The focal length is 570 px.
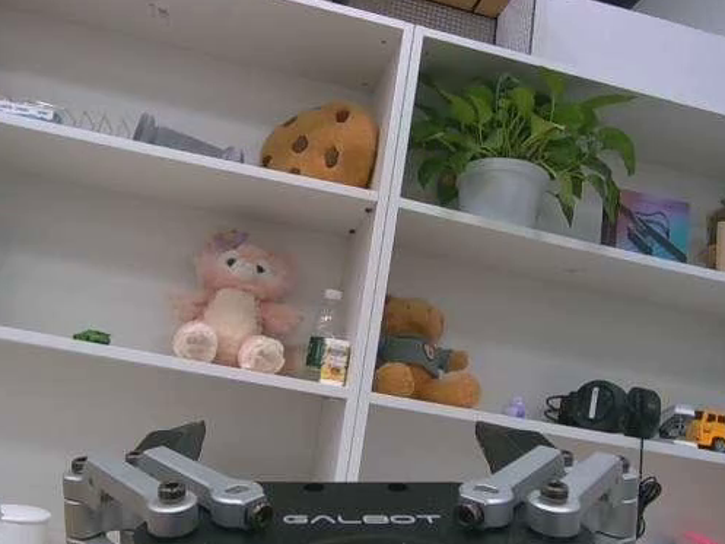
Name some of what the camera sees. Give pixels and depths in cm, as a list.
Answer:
- green car (91,336): 91.4 cm

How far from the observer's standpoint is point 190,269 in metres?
1.147

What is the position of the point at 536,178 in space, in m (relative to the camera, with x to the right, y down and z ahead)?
(0.326, -0.176, 1.123)

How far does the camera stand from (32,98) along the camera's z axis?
1130 mm

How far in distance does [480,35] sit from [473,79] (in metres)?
0.328

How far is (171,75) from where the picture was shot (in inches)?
47.73

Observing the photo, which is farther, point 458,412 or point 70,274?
point 70,274

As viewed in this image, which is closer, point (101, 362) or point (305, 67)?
point (101, 362)

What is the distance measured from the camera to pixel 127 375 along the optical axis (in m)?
1.075

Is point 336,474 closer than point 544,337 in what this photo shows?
Yes

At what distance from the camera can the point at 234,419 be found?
1114 mm

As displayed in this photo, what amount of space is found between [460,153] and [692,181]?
0.690 m

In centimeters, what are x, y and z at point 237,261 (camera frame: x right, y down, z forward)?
(-23.5, -1.9, 105.4)

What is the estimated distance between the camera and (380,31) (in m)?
1.109

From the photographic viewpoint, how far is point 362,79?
4.179 ft

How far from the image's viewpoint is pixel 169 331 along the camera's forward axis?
1.112 meters

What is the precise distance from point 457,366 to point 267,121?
0.657m

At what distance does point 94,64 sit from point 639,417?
1.288 meters
